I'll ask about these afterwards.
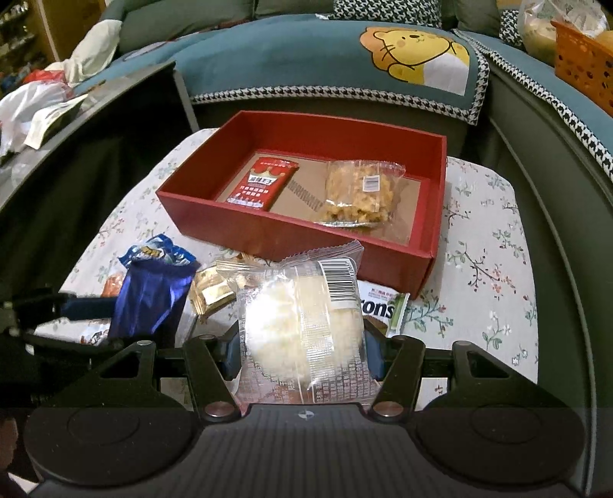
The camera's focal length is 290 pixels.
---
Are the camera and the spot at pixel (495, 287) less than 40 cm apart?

yes

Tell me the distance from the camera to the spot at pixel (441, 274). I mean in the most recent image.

Close to 25.7 cm.

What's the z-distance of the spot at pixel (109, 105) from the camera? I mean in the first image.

It's about 38.4 cm away.

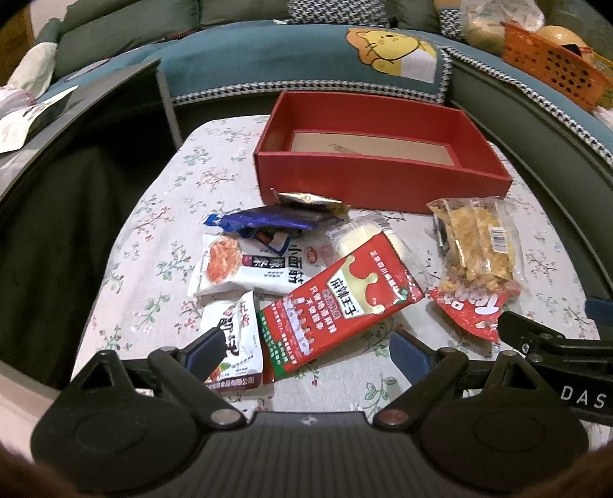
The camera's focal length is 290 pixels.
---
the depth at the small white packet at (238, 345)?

20.3 cm or so.

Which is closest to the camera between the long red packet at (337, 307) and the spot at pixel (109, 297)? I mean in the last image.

The long red packet at (337, 307) is nearer.

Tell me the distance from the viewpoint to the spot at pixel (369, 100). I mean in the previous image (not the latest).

It's about 53.6 cm away.

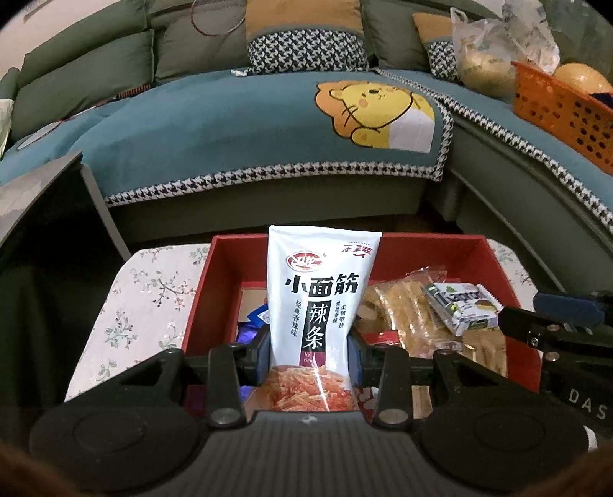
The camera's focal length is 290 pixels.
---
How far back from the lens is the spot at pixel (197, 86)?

Roughly 53.7 cm.

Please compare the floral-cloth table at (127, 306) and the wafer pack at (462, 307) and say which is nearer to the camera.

That's the wafer pack.

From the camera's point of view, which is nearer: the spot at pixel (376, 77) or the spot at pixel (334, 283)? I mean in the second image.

The spot at pixel (334, 283), I think.

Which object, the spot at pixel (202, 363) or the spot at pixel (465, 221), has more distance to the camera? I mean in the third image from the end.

The spot at pixel (465, 221), by depth.

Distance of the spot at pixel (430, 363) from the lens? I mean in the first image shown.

Approximately 8.1 cm.

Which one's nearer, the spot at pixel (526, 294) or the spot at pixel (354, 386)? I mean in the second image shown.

The spot at pixel (354, 386) is nearer.

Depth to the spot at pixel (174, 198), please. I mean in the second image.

The depth is 32.7 cm.

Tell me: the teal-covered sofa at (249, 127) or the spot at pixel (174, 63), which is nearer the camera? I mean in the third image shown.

It's the teal-covered sofa at (249, 127).

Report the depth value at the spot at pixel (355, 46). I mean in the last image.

It's roughly 62.8 cm from the lens.

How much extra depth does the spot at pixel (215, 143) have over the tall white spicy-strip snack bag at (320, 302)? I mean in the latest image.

I'd say 27.1 cm.

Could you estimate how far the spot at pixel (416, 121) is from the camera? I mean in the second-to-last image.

About 37.6 cm.

